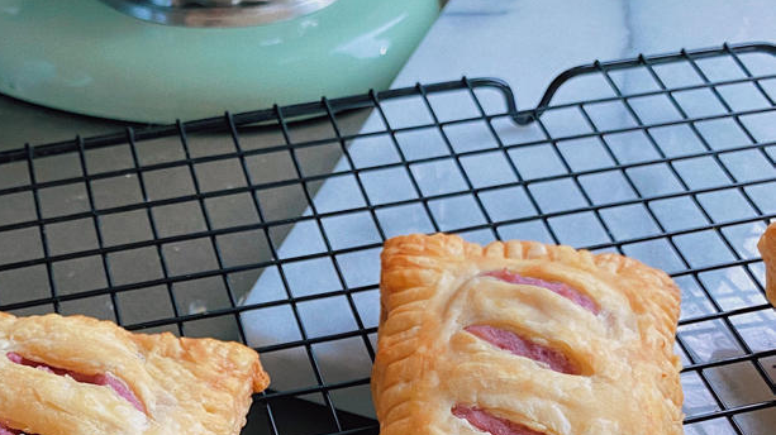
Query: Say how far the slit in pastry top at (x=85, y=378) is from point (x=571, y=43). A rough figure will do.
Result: About 0.31m
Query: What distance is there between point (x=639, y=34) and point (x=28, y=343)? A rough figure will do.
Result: About 0.34m
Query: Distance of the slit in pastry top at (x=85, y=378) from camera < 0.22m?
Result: No
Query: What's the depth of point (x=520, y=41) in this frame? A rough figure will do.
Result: About 0.75m
